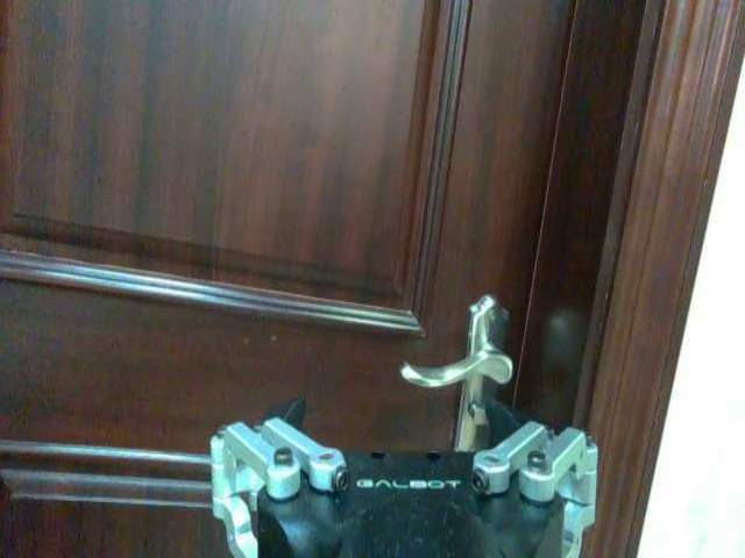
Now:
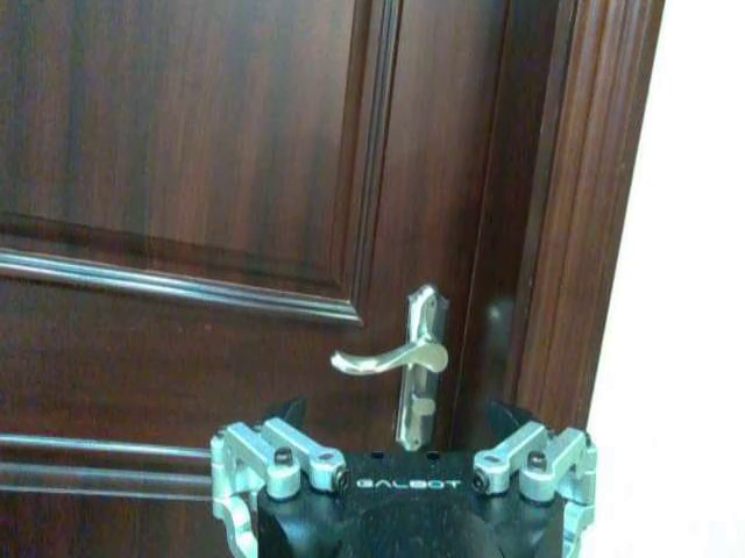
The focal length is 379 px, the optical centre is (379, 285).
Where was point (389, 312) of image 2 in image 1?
[450, 323]
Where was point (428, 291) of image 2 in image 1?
[489, 302]
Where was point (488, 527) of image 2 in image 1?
on the gripper
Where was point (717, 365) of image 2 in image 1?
out of view
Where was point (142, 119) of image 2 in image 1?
[213, 131]
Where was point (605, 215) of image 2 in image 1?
[684, 231]
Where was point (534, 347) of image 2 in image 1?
[610, 360]
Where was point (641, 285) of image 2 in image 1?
[711, 299]
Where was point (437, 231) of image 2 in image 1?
[497, 244]
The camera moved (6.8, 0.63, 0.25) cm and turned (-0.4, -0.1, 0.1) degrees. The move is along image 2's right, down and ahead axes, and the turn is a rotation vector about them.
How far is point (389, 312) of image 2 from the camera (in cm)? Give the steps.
Same point in image 1: (450, 323)
Lens distortion: small, but non-square pixels can throw off triangulation
Depth by eye ≈ 41.3 cm
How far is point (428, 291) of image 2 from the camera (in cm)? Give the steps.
Same point in image 1: (489, 302)
Lens distortion: small
Corrected for the turn = (489, 302) rotated by (0.4, 0.1, -0.1) degrees = (490, 299)
Shift in x = 490 − 428 = 62 px
Pixels from centre = 490 − 379 = 111 px
Depth = (focal length × move right − pixels from centre × move ahead) ÷ shift = (379 × 6.8 − 111 × 0.25) ÷ 62 = (2577.2 − 27.75) ÷ 62 = 2549.45 ÷ 62 = 41.1 cm
